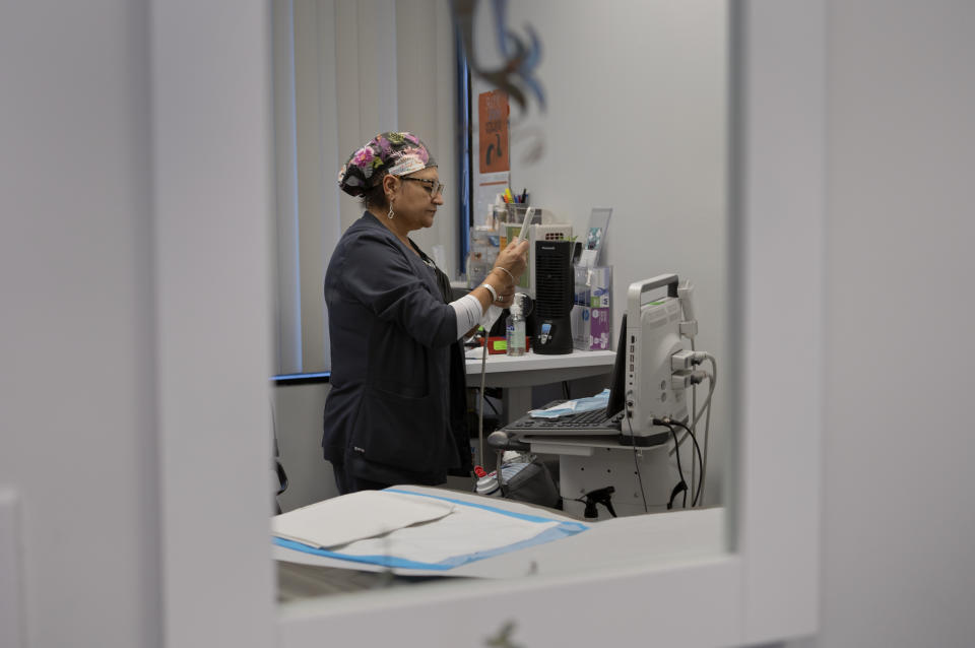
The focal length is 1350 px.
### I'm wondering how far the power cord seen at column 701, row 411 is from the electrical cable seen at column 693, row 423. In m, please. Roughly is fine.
roughly 0.07m

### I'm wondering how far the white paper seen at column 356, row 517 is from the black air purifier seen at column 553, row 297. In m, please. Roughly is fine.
roughly 1.59m

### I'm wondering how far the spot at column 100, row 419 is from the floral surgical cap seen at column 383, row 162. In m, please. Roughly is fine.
roughly 1.63m

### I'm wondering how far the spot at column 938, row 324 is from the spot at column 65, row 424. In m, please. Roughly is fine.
roughly 1.28m

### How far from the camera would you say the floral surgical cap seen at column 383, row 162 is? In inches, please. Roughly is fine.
roughly 130in

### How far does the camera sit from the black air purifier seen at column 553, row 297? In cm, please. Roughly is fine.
roughly 386cm

